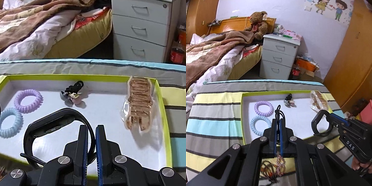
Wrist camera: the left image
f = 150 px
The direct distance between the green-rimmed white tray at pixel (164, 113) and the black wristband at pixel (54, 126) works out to 135 mm.
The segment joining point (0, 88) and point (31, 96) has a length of 65 mm.
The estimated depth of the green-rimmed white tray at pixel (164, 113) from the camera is 179 mm.
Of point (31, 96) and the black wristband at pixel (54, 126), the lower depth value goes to the black wristband at pixel (54, 126).
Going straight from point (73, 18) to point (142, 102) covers 837 mm.
